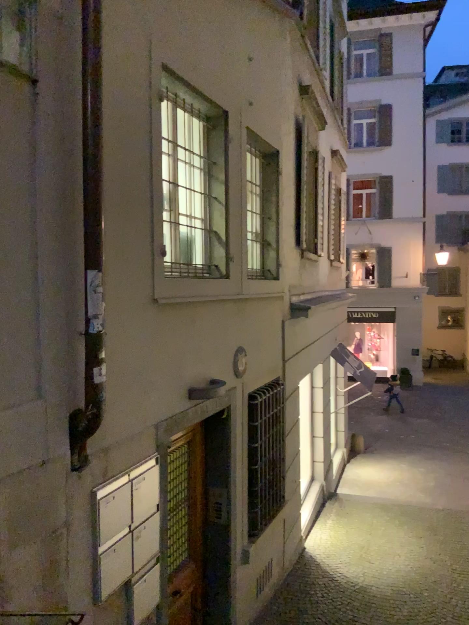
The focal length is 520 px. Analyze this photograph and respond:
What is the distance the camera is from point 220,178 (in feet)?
14.4

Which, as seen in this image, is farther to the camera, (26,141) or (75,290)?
(75,290)

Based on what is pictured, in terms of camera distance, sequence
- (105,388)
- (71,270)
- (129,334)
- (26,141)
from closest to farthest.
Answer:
(26,141) → (71,270) → (105,388) → (129,334)

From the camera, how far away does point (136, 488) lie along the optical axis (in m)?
3.12

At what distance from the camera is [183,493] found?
4.11 m

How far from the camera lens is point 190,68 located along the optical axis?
371cm

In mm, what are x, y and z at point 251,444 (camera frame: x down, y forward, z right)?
(1321, 4922, 172)

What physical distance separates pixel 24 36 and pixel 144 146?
0.99 meters

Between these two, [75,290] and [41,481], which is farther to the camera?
[75,290]

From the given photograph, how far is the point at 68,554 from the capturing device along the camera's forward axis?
2568mm

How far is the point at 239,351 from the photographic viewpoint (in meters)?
4.61

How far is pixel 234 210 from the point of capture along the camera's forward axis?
4.59 m

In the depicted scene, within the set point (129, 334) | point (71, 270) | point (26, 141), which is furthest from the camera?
point (129, 334)

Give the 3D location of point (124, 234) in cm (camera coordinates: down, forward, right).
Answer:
(-42, 302, -64)

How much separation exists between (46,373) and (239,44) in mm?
3587

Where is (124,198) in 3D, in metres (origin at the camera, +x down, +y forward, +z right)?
(-0.63, 3.00, -0.63)

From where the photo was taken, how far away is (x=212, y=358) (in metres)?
4.12

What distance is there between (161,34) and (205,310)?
1923 millimetres

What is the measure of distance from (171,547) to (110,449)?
1482mm

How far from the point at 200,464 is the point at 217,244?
1860mm

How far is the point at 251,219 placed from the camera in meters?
5.00

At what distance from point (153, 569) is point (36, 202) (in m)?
2.40
